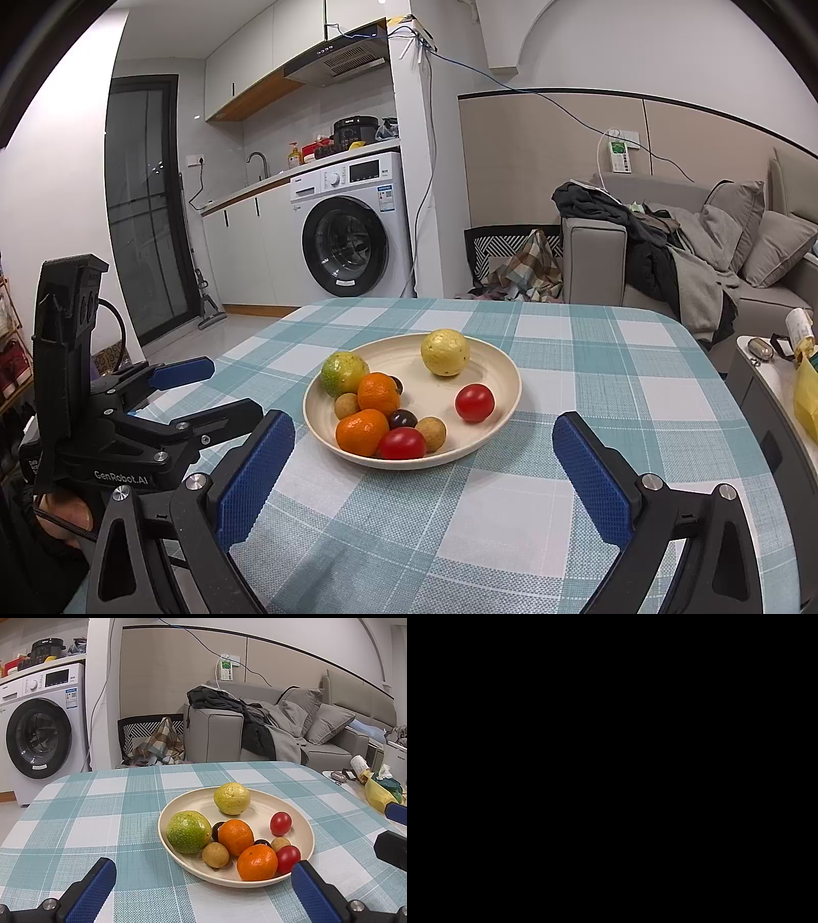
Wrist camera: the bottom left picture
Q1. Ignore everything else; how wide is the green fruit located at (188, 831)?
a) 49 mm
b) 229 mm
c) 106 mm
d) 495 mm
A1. a

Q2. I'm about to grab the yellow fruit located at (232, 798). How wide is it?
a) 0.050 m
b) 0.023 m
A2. a

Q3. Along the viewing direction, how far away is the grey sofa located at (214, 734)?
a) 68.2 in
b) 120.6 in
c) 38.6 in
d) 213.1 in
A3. c

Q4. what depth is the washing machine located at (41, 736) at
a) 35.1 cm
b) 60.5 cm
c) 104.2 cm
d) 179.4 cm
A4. c

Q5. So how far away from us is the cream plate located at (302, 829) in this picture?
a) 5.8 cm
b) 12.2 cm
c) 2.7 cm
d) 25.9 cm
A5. d

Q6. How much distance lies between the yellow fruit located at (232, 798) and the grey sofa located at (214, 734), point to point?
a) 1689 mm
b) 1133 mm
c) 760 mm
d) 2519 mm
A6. c

